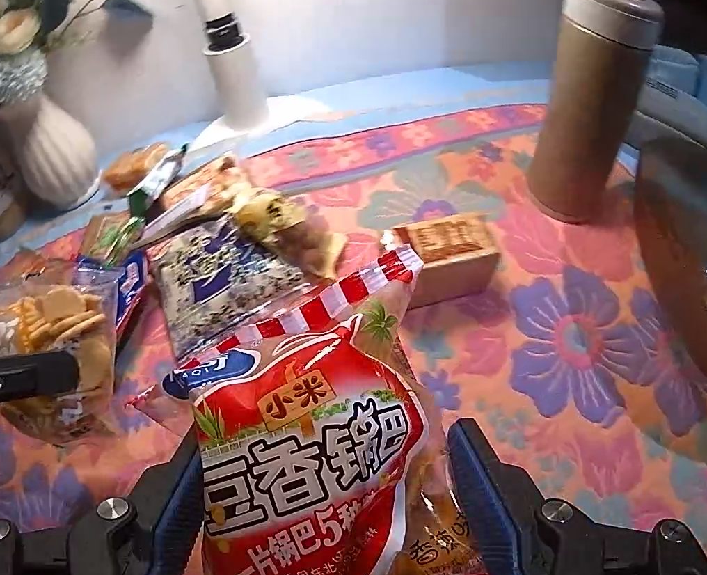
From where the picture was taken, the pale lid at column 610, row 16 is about 18.8 centimetres away.
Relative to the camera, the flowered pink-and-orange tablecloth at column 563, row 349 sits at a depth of 26.6 centimetres.
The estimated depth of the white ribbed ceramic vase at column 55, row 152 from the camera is 36.4 centimetres.
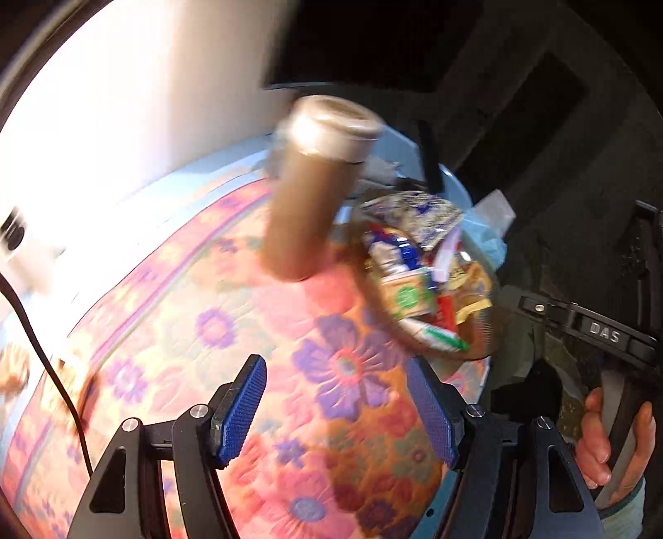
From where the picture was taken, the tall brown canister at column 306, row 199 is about 20.0 centimetres away.
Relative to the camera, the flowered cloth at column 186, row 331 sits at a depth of 23.2 centimetres.
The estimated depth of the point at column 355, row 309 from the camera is 31.2 centimetres.
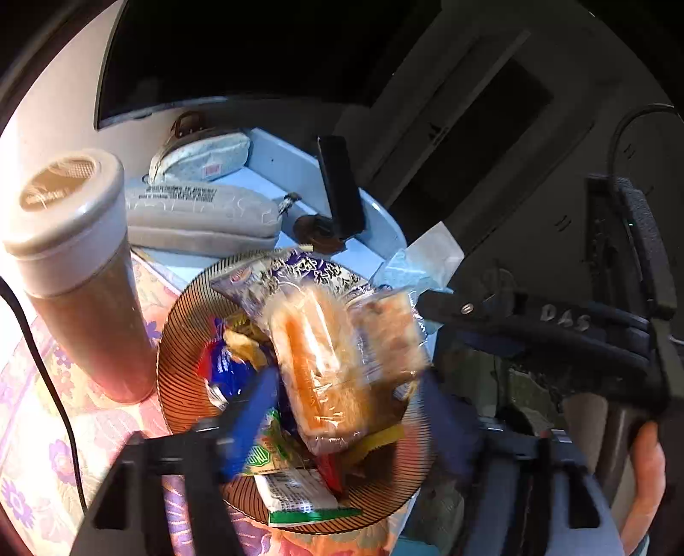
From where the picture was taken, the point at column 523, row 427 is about 55.4 centimetres away.
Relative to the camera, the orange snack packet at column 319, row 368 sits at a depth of 15.3 centimetres.
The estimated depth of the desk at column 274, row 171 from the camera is 45.1 centimetres.
